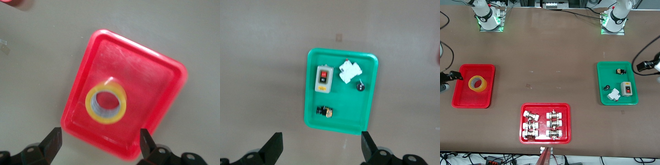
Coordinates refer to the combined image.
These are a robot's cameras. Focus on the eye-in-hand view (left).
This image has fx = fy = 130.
| the tray at pixel (144, 72) L-R distance from jaws (centimeters; use signs: + is right) | 10.6 |
| TCP advance needed to reach the tray at pixel (144, 72) (centimeters) | 21.3 |
| Vertical direction from the gripper's centerline to the tray at pixel (144, 72) in wrist view | up |
| fingertip-to-tape at pixel (106, 101) distance (centimeters) | 24.5 |
